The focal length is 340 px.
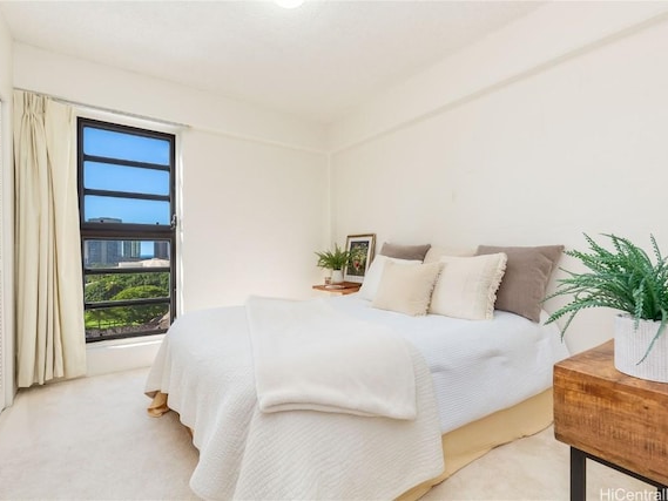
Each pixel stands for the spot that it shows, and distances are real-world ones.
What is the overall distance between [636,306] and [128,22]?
3021 millimetres

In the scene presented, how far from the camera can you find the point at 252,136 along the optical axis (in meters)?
3.51

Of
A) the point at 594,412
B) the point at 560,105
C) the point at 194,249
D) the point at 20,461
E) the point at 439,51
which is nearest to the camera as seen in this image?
the point at 594,412

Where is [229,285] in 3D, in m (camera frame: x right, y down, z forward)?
(-1.05, 0.35, 3.39)

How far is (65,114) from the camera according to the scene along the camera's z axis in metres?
2.55

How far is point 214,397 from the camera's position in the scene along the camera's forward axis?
1.28 m

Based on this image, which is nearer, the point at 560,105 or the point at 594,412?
the point at 594,412

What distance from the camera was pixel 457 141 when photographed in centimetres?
277

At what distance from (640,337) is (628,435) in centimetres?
25

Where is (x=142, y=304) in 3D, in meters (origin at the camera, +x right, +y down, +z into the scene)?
(-1.76, 0.49, 3.07)

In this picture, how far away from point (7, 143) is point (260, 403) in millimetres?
2582

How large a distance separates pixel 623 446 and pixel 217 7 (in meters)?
2.76

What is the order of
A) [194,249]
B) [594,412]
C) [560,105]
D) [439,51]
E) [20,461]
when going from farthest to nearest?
[194,249], [439,51], [560,105], [20,461], [594,412]

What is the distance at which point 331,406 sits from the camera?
1159 mm

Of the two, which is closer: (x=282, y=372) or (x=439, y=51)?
(x=282, y=372)

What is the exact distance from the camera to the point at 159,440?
5.85 ft

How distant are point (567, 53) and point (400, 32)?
3.39ft

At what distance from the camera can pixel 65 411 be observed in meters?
2.10

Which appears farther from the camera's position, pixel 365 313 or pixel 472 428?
pixel 365 313

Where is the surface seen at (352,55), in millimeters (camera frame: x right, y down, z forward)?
(141, -1522, 2686)

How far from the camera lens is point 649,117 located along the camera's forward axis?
6.16ft

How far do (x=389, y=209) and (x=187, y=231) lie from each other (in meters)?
1.94

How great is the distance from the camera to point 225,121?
3345mm
